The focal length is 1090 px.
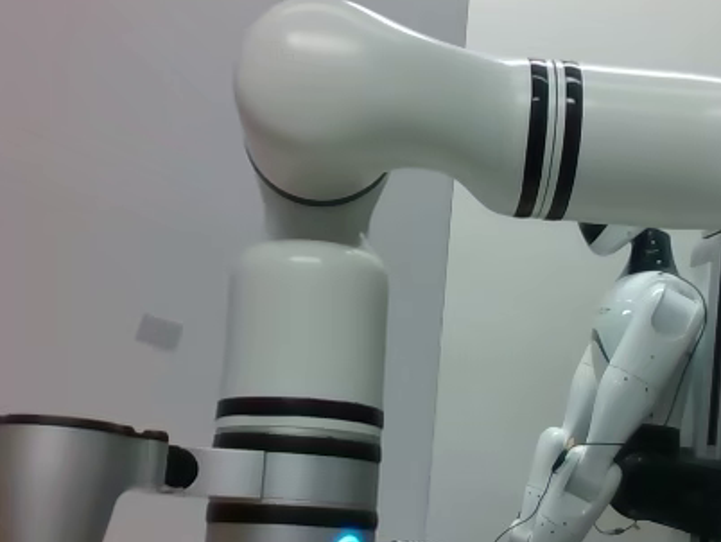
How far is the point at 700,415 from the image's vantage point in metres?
1.985

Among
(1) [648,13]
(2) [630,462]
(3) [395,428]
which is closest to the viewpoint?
(3) [395,428]

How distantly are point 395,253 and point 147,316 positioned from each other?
0.604ft

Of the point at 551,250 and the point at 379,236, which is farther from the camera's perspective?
the point at 551,250

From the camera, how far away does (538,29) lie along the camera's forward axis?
102.09 inches

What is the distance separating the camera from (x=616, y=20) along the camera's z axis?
101.50 inches

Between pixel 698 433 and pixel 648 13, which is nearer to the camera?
pixel 698 433

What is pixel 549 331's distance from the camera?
8.436 ft

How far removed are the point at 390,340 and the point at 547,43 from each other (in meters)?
1.944

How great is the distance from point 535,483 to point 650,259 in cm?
48.2

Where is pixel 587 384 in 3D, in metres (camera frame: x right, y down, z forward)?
(0.444, 0.223, 2.110)

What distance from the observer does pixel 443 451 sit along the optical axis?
8.348ft

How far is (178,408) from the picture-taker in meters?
0.794

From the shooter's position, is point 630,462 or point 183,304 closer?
point 183,304

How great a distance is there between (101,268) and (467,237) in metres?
1.846

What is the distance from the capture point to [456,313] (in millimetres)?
2581

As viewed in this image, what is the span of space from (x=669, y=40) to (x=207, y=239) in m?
2.025

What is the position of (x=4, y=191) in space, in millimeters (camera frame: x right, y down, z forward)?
(-254, -57, 812)

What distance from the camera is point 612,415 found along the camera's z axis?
1909 mm

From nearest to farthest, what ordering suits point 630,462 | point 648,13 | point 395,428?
point 395,428
point 630,462
point 648,13

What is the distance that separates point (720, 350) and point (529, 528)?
1.567 feet

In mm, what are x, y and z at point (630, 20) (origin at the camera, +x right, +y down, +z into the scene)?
(635, -588, 2576)

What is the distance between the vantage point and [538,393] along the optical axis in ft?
8.396
